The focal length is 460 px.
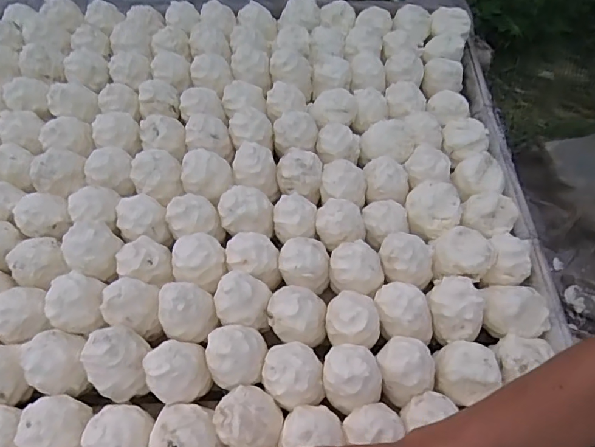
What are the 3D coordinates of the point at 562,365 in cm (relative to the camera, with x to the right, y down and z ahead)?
(23.4, 12.5, 40.1)

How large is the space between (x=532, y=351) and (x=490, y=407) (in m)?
0.238

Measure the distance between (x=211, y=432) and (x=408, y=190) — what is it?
0.492m

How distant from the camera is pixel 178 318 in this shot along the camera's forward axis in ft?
2.074

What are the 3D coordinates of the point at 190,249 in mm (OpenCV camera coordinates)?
(-160, 39, 688)

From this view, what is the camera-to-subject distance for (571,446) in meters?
0.405

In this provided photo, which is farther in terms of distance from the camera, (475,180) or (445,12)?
(445,12)

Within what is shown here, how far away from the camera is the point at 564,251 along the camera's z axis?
135.8cm

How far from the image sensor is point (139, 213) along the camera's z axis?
72.0cm

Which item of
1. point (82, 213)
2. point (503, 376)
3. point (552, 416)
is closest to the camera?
point (552, 416)

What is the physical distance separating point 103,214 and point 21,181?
0.173 metres

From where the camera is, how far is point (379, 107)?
2.841 ft

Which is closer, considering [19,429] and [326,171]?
[19,429]

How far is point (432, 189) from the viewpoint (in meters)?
0.746

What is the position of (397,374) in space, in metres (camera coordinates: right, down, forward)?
(0.136, 0.205, 0.618)

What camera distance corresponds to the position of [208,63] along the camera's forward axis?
2.860 ft

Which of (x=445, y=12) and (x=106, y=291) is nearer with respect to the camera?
(x=106, y=291)

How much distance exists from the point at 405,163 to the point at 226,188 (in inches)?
12.70

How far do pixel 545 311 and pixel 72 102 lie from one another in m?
0.851

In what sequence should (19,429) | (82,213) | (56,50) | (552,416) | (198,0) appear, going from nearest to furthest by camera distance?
(552,416)
(19,429)
(82,213)
(56,50)
(198,0)

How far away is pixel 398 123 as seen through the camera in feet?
2.676

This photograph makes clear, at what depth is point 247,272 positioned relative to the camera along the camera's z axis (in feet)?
2.286

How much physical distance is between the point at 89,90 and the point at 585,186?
1.342 metres
